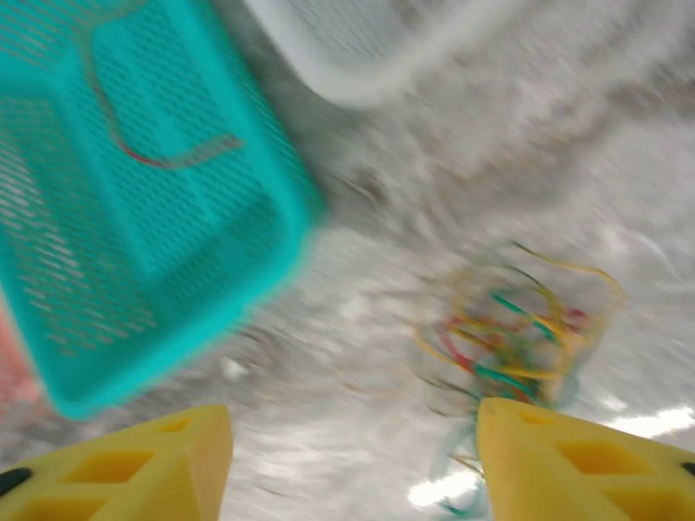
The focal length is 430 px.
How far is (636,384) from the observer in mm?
243

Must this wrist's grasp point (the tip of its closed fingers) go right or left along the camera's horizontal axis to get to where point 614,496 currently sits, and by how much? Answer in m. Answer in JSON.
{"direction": "right", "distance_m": 0.036}

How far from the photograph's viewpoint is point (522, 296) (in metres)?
0.264

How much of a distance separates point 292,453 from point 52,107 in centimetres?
39.5

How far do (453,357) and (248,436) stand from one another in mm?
202

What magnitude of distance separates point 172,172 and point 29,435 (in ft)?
1.348

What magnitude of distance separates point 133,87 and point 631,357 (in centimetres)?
43.7

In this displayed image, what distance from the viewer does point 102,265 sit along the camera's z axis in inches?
14.64

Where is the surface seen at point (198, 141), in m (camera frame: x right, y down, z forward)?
(-0.126, -0.100, 0.353)

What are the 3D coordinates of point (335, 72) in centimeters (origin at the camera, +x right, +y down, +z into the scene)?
(-0.6, -8.4, 18.7)

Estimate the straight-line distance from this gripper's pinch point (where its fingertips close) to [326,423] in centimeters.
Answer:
26.1

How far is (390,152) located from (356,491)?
259mm

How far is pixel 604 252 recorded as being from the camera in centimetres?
24.2

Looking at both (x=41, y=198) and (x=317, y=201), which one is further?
(x=41, y=198)

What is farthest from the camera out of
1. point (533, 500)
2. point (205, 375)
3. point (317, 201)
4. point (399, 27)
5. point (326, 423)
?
point (205, 375)

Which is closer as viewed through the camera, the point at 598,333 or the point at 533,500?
the point at 533,500

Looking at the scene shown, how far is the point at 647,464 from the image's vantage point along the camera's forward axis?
0.063 metres

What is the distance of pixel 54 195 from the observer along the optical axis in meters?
0.372

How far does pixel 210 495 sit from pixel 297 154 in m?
0.265

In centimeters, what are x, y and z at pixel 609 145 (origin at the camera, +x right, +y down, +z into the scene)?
(14.6, -6.4, 23.5)

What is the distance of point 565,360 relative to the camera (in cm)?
25.7

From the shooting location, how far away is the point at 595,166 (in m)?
0.239

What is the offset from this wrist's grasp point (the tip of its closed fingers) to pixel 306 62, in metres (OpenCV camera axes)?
(-0.020, -0.125, 0.097)

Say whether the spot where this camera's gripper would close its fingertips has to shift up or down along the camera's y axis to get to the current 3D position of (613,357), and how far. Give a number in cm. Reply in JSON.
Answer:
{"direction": "down", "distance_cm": 2.1}

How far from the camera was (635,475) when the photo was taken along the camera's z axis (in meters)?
0.060

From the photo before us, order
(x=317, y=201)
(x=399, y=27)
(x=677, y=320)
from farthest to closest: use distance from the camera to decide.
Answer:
(x=317, y=201) > (x=399, y=27) > (x=677, y=320)

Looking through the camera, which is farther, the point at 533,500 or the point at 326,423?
the point at 326,423
